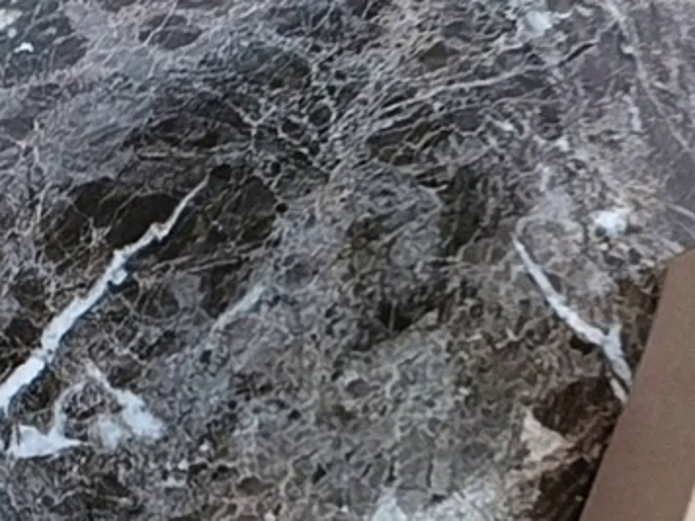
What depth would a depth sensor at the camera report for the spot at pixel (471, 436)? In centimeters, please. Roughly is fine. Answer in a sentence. The range from the camera to the spot at pixel (471, 436) is 19 centimeters.
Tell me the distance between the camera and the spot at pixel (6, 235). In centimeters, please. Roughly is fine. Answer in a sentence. The spot at pixel (6, 235) appears at a camera distance of 18 centimeters.
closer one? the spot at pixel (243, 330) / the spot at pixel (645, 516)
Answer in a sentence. Of the spot at pixel (243, 330) and the spot at pixel (645, 516), the shallower in depth is the spot at pixel (645, 516).
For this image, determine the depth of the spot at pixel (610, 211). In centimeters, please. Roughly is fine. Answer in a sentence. The spot at pixel (610, 211) appears at a camera distance of 22 centimeters.
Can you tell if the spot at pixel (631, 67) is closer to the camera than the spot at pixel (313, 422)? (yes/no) no
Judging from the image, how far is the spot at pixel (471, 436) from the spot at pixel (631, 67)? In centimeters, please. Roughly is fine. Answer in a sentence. The vector from the spot at pixel (471, 436) to the spot at pixel (631, 67) has a length of 16 centimeters.
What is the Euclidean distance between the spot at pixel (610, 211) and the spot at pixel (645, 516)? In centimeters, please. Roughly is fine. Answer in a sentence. The vector from the spot at pixel (610, 211) to the spot at pixel (645, 516) has a length of 11 centimeters.
